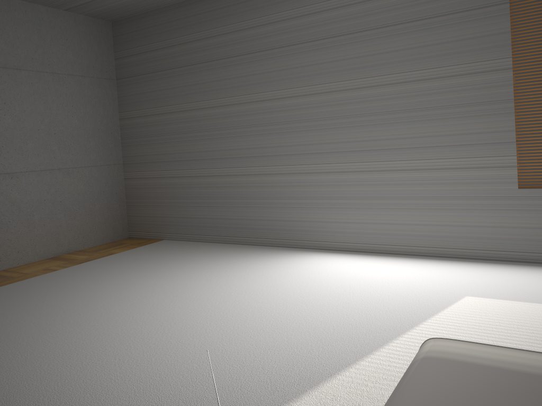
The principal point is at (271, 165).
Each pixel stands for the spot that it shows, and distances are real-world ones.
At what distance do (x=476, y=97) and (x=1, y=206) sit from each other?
5170 mm

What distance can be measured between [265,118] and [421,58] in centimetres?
186

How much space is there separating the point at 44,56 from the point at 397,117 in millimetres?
4346

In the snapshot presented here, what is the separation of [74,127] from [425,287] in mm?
4774

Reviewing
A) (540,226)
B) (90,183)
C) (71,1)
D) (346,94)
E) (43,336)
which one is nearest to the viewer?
(43,336)

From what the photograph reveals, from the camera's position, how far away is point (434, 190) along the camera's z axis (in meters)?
4.54

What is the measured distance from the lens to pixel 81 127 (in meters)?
6.25

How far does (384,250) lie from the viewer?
4.85 m

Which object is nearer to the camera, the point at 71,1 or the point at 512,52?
the point at 512,52

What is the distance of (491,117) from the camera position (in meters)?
4.23

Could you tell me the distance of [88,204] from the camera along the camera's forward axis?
20.7 feet

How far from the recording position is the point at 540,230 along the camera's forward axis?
4.10 meters

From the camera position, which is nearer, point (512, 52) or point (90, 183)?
point (512, 52)

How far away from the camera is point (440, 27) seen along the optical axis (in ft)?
14.5

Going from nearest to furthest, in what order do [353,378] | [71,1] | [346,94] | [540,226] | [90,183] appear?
[353,378], [540,226], [346,94], [71,1], [90,183]

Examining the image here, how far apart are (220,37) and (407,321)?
13.3 feet

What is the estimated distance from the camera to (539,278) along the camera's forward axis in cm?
371

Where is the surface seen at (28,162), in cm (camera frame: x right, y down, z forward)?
(-291, -4, 561)

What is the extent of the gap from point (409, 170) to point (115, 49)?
4.51 meters

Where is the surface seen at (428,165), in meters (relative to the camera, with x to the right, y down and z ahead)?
(1.53, 0.00, 4.56)

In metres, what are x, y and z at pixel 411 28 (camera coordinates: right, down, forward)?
(1.37, -1.33, 4.55)

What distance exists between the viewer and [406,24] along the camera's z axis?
4.57 m

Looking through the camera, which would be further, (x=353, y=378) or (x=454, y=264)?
(x=454, y=264)
